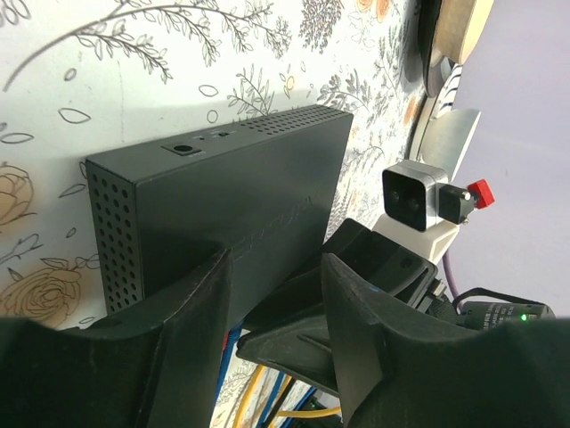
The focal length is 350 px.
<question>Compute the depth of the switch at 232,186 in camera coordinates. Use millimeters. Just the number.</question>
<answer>138</answer>
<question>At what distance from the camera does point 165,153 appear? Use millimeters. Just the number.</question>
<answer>118</answer>
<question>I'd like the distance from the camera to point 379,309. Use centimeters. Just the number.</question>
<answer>8.4</answer>
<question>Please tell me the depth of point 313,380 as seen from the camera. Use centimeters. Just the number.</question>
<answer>20.9</answer>
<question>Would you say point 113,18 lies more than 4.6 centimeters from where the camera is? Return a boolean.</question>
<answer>True</answer>
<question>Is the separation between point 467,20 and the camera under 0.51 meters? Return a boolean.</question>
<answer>True</answer>
